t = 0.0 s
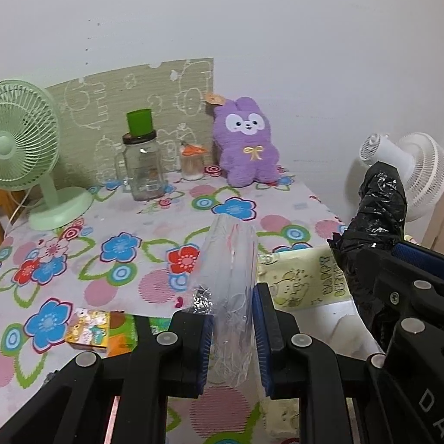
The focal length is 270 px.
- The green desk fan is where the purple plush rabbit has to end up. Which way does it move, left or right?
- Left.
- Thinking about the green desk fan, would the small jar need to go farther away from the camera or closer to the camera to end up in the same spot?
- Closer.
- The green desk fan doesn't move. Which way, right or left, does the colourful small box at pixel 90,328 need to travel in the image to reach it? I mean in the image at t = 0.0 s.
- Left.
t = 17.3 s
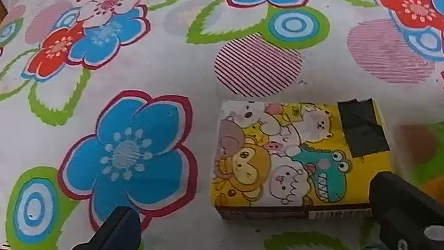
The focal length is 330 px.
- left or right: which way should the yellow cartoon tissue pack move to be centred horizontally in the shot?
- Left.
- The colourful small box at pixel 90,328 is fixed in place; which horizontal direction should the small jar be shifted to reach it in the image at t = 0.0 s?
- Left.
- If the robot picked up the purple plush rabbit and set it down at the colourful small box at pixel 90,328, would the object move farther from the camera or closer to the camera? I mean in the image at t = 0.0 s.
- Closer.
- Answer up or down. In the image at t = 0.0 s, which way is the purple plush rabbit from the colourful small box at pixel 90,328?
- Up.
